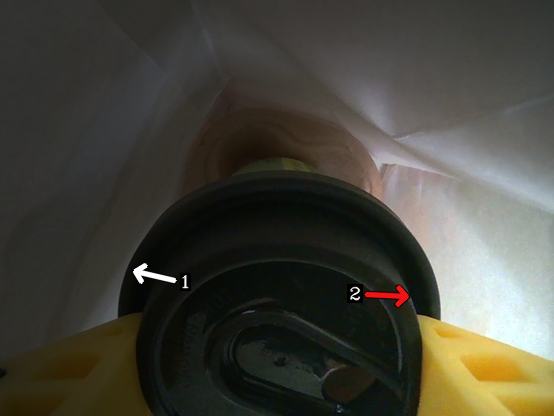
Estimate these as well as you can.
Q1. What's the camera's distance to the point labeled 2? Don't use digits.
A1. seven centimetres

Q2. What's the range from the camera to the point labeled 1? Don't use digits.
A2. nine centimetres

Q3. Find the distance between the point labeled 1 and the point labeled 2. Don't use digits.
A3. six centimetres

